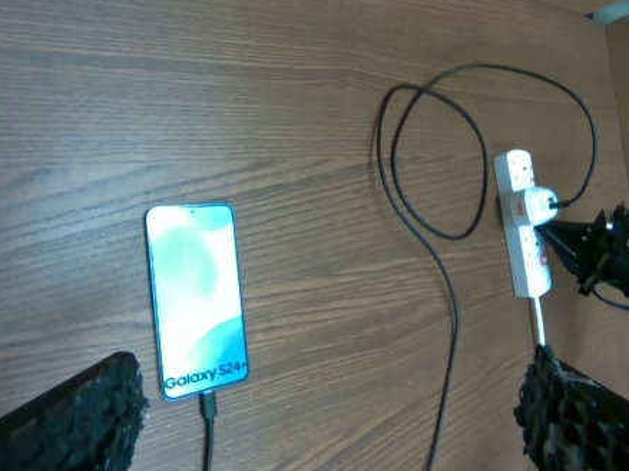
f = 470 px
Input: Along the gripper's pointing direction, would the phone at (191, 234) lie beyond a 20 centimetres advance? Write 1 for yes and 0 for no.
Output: 1
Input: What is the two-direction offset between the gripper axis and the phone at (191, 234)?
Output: 12.8 centimetres left, 11.8 centimetres down
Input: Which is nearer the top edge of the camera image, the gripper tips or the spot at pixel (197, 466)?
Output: the gripper tips
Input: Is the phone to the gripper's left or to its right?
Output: left
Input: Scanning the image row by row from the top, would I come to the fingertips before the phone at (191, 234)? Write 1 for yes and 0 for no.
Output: 0
